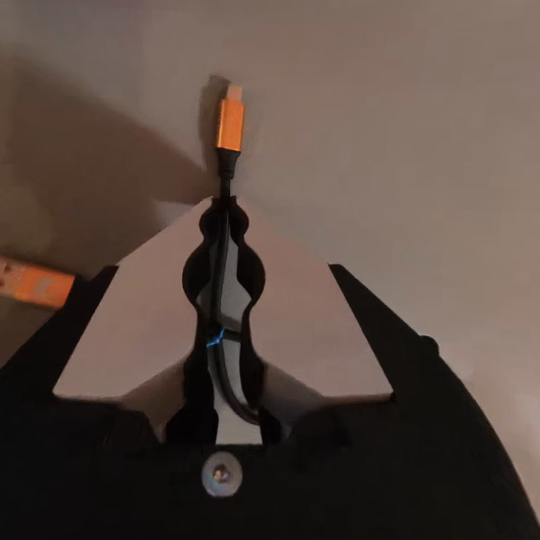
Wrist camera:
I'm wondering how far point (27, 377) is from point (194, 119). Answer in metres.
0.117 metres

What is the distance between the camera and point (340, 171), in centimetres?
17.4 centimetres

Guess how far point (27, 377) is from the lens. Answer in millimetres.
65 millimetres

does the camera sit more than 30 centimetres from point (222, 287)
No

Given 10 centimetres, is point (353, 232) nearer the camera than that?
No

